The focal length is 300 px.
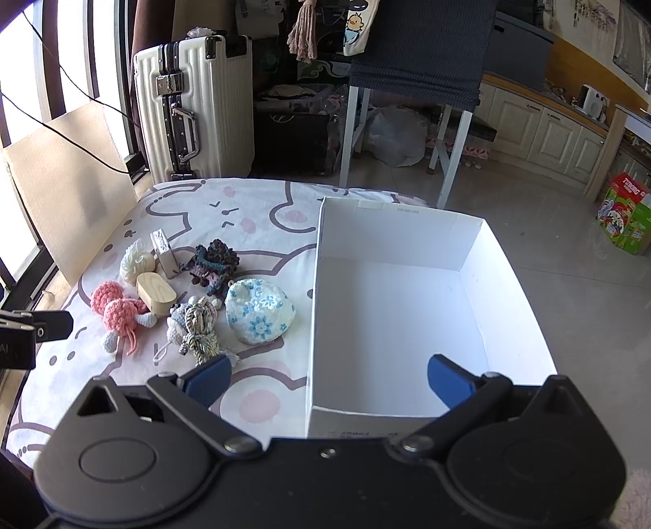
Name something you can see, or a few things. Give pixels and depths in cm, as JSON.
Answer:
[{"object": "white shoe box", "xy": [407, 227], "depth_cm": 46.2}]

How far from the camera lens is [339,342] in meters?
0.40

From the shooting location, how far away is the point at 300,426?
31.4cm

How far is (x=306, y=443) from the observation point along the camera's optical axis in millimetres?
56

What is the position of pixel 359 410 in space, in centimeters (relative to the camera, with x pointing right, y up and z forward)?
(3.1, -15.1, 33.2)

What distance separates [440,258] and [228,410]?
1.338ft

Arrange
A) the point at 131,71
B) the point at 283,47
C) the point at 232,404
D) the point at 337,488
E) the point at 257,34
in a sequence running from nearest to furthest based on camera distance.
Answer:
1. the point at 337,488
2. the point at 232,404
3. the point at 131,71
4. the point at 257,34
5. the point at 283,47

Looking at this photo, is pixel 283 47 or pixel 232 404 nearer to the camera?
pixel 232 404

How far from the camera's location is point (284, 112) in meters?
0.92

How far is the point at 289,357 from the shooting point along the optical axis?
0.37m

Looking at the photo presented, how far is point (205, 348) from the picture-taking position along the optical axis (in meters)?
0.32

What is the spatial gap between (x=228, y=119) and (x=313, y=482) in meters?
0.81

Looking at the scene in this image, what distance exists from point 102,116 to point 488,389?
2.693 feet

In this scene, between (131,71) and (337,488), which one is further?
(131,71)

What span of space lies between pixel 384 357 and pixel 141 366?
0.33m

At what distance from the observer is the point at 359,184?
1.08 meters

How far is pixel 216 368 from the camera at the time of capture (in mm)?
107

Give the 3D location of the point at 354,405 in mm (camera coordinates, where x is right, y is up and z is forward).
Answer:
(25, -146, 335)
